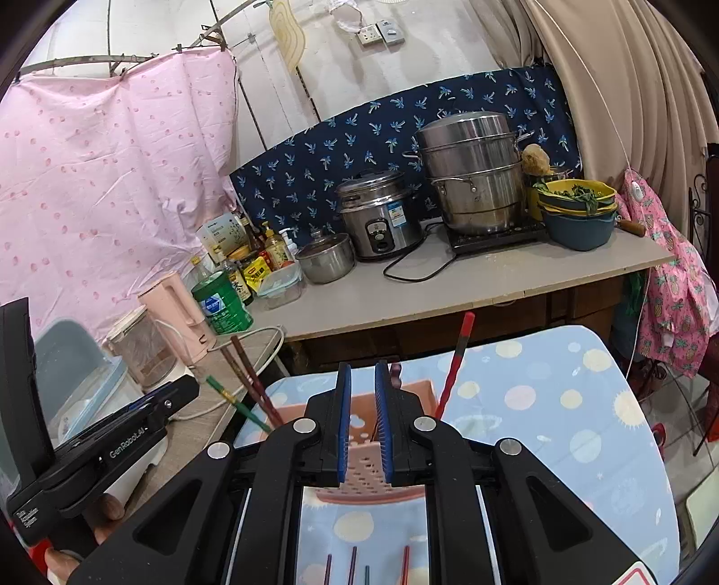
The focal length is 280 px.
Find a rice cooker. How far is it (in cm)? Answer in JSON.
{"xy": [380, 220], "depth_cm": 80.1}
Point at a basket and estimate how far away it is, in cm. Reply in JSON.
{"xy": [365, 486], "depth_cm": 26.6}
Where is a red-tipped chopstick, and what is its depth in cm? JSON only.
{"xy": [468, 323], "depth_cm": 23.2}
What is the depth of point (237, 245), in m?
1.10
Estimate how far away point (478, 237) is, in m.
0.69
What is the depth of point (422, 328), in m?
0.70
